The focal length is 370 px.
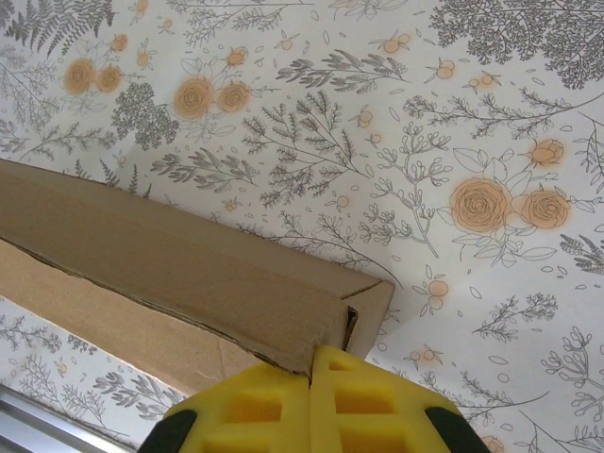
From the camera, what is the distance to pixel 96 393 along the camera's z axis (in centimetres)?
32.7

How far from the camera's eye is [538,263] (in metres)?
0.242

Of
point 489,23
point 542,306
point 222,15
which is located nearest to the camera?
point 542,306

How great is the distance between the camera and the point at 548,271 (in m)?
0.240

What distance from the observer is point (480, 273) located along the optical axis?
9.91 inches

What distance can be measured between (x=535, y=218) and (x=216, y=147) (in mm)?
254

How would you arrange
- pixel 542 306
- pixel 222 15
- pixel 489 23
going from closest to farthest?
pixel 542 306 < pixel 489 23 < pixel 222 15

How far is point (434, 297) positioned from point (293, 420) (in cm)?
21.9

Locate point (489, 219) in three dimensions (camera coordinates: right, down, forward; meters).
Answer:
(0.128, -0.005, 0.254)

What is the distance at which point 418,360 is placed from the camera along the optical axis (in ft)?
0.838

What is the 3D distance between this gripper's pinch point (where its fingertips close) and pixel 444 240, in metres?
0.196

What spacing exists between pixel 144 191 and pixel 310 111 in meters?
0.169

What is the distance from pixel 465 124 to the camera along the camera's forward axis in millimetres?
267

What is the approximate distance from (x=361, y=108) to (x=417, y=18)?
0.272ft

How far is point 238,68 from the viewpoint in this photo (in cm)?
32.9

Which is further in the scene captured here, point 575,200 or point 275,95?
point 275,95

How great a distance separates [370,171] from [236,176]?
113mm

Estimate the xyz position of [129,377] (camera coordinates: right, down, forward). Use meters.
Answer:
(-0.153, 0.133, 0.319)

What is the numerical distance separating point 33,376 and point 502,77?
0.483m

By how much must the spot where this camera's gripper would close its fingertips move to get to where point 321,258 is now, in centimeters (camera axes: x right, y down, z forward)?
(1.2, -1.1, 19.2)

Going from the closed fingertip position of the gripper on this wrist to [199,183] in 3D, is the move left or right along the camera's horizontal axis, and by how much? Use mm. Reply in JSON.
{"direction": "left", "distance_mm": 94}

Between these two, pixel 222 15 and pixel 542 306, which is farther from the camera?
pixel 222 15

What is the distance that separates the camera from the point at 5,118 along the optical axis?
1.339 feet

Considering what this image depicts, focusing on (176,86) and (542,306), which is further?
(176,86)

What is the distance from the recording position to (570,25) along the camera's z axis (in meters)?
0.256

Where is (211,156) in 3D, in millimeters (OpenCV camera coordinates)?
(-82, -62, 325)

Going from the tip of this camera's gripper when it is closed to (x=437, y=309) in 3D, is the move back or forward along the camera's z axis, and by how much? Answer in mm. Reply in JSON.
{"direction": "forward", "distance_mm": 163}
